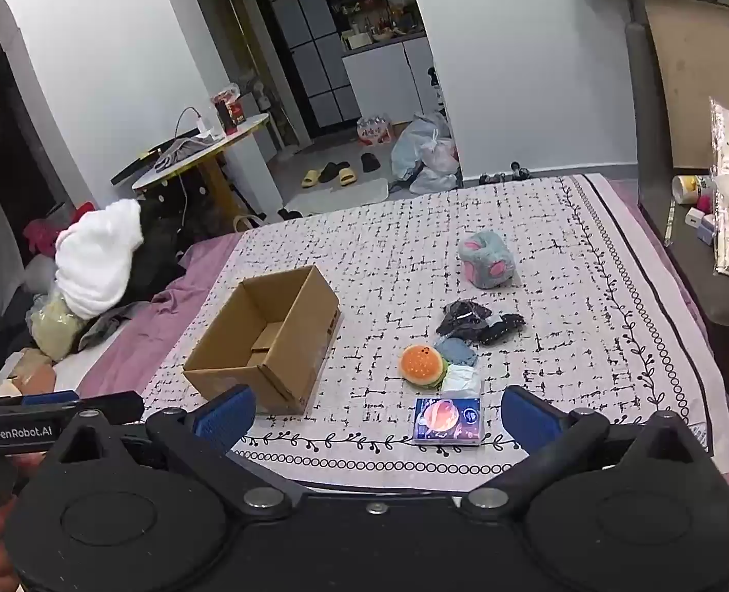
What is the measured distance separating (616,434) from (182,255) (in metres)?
1.20

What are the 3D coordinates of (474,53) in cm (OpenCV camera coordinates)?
(44.5, -100.2, 130.5)

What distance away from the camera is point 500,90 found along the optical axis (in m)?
1.38

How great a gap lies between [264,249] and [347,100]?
2.82 meters

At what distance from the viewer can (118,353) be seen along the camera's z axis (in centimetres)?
77.2

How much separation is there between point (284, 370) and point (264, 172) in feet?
6.36

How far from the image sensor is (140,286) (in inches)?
35.76

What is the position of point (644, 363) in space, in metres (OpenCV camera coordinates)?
(0.317, 0.078, 0.346)

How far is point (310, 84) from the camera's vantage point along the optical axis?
3.13 metres

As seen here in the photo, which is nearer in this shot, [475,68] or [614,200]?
[614,200]

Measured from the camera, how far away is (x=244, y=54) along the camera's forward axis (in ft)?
9.41

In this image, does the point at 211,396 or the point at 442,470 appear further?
the point at 211,396

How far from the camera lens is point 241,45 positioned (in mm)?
2818

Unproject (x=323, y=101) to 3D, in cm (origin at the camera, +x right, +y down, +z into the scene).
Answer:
(-39.2, -180.2, 322.7)

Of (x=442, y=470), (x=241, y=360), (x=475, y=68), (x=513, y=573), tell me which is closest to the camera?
(x=513, y=573)

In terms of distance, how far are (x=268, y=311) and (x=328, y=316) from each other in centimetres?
13.9

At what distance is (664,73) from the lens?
19.53 inches

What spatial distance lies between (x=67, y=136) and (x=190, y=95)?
684mm

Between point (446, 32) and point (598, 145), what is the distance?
84.2 cm

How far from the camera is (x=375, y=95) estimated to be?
8.597 ft

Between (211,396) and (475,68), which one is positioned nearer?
(211,396)

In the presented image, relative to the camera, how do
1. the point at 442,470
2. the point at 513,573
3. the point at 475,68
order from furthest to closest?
the point at 475,68 > the point at 442,470 > the point at 513,573

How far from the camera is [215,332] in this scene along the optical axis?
1.759ft
